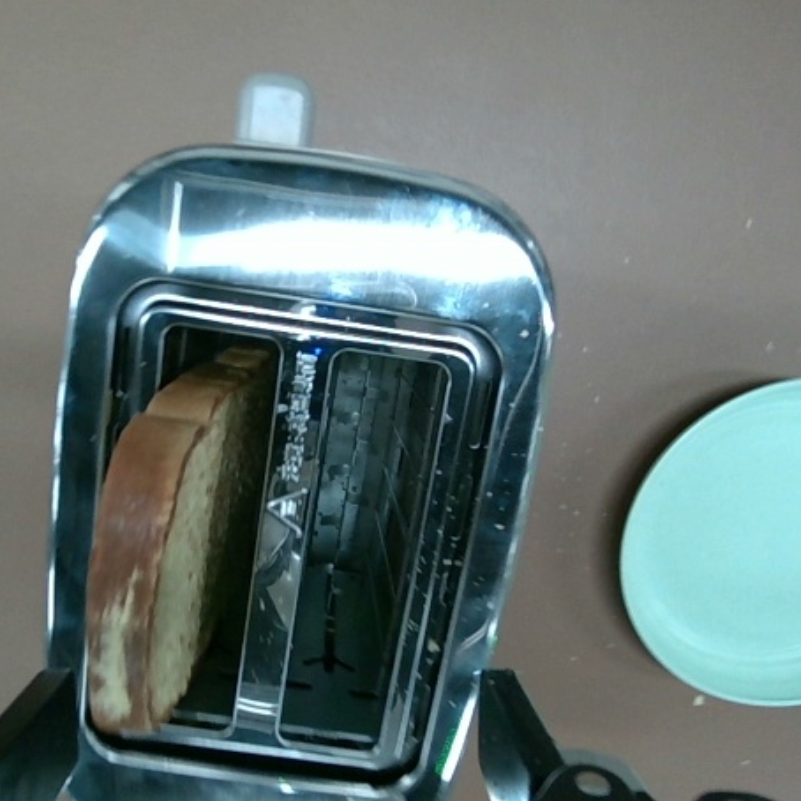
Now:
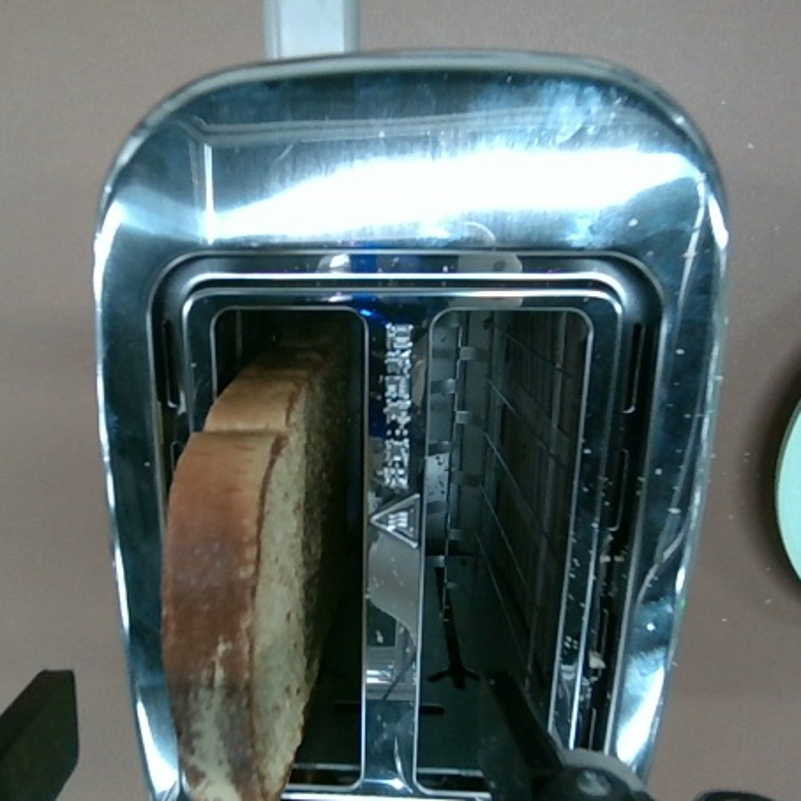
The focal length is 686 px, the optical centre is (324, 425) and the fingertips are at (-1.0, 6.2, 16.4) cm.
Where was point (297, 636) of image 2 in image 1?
[195, 598]
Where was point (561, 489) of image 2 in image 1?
[421, 503]
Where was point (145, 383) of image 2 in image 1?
[102, 373]
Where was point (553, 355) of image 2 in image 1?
[431, 400]
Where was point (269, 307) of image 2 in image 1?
[209, 328]
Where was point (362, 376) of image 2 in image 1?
[274, 392]
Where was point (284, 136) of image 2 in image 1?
[239, 202]
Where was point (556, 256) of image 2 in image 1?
[430, 321]
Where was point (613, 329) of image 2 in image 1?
[466, 381]
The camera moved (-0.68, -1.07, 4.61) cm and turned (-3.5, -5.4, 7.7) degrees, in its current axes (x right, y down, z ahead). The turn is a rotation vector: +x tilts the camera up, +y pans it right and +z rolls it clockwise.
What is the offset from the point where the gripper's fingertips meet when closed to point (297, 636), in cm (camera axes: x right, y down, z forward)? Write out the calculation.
Match in image 1: (195, 598)
Lens distortion: small
Corrected for the turn = (195, 598) rotated by (3.5, 5.4, -7.7) degrees = (283, 563)
Parallax in y = 563 - 636 = -73 px
Pixels from centre = 563 - 425 = 138 px
Depth = (focal length * move down - pixels from centre * move ahead) / parallax = (686 * (-1.07) - 138 * 4.61) / (-73) = (-734.02 - 636.18) / (-73) = -1370.2 / (-73) = 18.8 cm
Right of the camera = (x - centre x) * depth / focal length = (297 - 324) * 18.8 / 686 = -0.7 cm
Down from the camera = (y - centre y) * depth / focal length = (636 - 425) * 18.8 / 686 = 5.8 cm
Offset = (right, down, depth) - fingertips = (-0.7, 5.8, 18.8) - (-1.0, 6.2, 16.4) = (0.3, -0.4, 2.4) cm
Between the fingers? no
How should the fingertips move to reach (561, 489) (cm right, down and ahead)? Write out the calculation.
Match in image 1: (421, 503)
Lens distortion: small
Corrected for the turn = (421, 503) rotated by (3.5, 5.4, -7.7) degrees = (494, 444)
Parallax in x = 494 - 561 = -67 px
Pixels from centre = 494 - 324 = 170 px
Depth = (focal length * move right - pixels from centre * move ahead) / parallax = (686 * (-0.68) - 170 * 4.61) / (-67) = (-466.48 - 783.7) / (-67) = -1250.18 / (-67) = 18.7 cm
Right of the camera = (x - centre x) * depth / focal length = (561 - 324) * 18.7 / 686 = 6.5 cm
Down from the camera = (y - centre y) * depth / focal length = (489 - 425) * 18.7 / 686 = 1.7 cm
Offset = (right, down, depth) - fingertips = (6.5, 1.7, 18.7) - (-1.0, 6.2, 16.4) = (7.5, -4.5, 2.3) cm
Between the fingers? no
